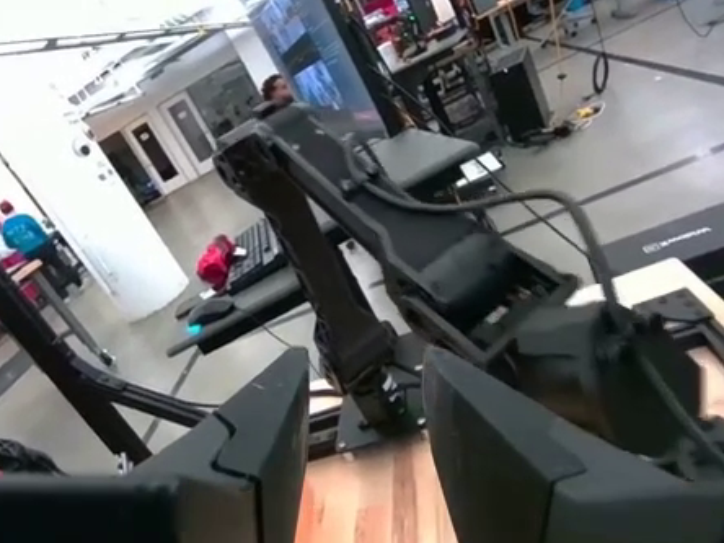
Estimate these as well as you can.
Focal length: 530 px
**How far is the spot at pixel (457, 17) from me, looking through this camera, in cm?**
344.6 centimeters

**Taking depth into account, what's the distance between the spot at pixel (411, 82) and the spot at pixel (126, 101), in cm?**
304.4 centimeters

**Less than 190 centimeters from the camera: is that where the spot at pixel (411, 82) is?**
no

